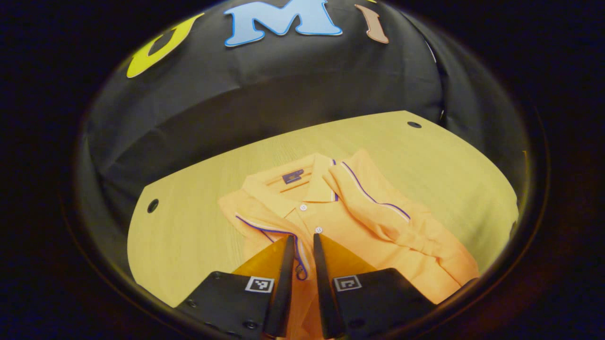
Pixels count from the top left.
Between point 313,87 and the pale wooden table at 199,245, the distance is 50.4 centimetres.
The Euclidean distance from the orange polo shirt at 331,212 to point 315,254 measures 9.7 centimetres.
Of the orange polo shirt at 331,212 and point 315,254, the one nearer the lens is point 315,254.
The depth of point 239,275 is 6.3 centimetres.
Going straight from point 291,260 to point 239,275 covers 4.2 centimetres.
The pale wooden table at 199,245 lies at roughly 16.5 centimetres from the camera.
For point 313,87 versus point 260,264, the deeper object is point 313,87.
